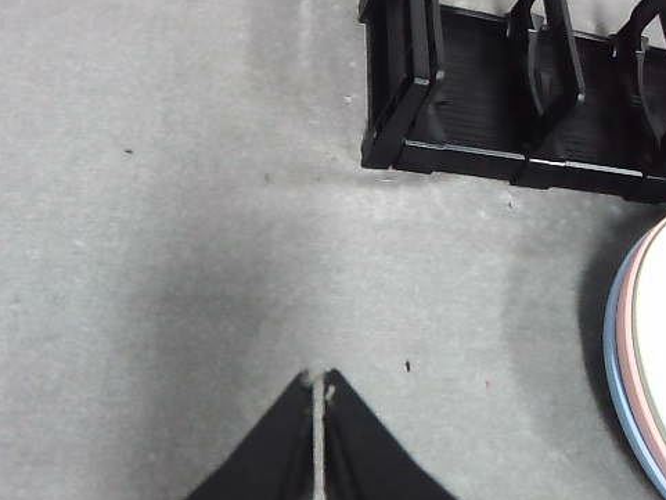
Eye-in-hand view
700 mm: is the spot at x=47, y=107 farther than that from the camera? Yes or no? No
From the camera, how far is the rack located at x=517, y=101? Around 396 mm
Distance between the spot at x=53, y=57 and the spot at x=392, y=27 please Around 184 mm
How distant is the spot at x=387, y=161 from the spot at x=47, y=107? Around 182 mm
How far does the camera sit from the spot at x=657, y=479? Around 307 mm
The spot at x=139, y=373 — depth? Around 283 mm
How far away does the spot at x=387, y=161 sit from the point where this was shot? Around 353 mm
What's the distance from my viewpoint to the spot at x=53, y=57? Around 334 mm
